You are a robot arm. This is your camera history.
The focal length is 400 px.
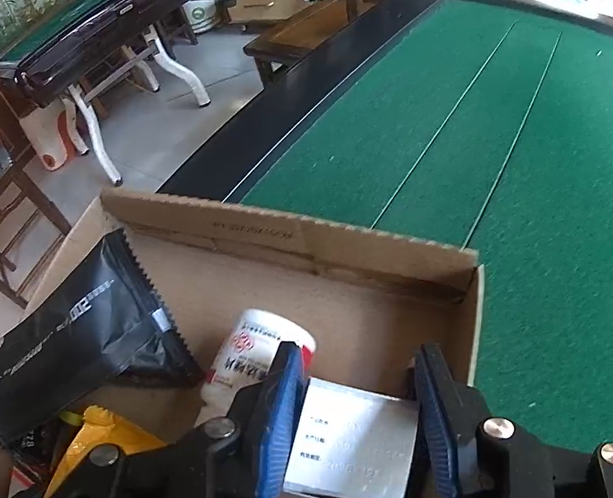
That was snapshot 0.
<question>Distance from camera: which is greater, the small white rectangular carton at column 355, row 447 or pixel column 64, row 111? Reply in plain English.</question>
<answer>Pixel column 64, row 111 is the more distant one.</answer>
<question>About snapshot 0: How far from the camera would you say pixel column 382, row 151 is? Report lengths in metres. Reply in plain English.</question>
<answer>Its depth is about 0.235 m.</answer>
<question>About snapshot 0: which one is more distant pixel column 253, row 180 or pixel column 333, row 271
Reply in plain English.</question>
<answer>Pixel column 253, row 180 is more distant.</answer>
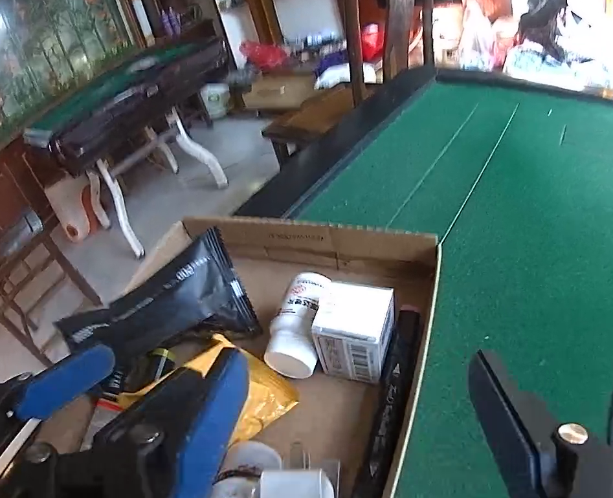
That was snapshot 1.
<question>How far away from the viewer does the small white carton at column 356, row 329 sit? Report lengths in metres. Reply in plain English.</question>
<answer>Somewhere near 0.183 m.</answer>
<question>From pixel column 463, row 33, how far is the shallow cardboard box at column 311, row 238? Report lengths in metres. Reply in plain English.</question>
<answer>Somewhere around 1.653 m.</answer>
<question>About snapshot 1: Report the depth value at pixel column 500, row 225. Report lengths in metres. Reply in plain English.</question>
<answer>Somewhere near 0.274 m.</answer>
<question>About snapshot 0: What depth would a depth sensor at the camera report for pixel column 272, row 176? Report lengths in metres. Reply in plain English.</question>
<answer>I'd say 0.246 m.</answer>
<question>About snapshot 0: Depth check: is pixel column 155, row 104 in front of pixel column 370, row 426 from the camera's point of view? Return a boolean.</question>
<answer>False</answer>
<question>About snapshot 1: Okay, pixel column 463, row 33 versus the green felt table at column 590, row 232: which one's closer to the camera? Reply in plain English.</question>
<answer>I'd say the green felt table at column 590, row 232.</answer>
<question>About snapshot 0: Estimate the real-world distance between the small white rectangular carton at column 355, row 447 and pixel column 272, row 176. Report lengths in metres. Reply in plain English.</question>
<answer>Close to 0.181 m.</answer>
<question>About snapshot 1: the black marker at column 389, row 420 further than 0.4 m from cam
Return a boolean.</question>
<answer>False</answer>
